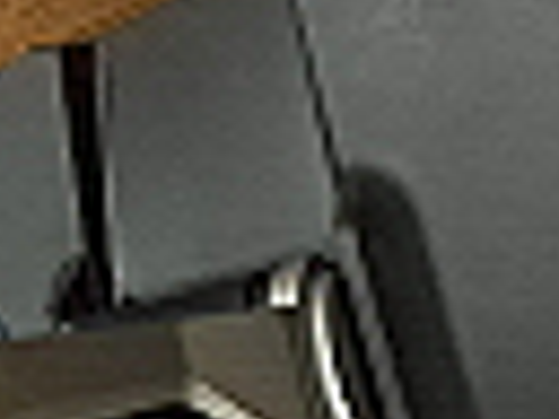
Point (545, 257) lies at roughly 0.450 m from the camera.
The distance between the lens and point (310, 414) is 0.383 m.
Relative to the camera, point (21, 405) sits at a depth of 0.227 m.
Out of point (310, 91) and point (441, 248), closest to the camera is point (441, 248).
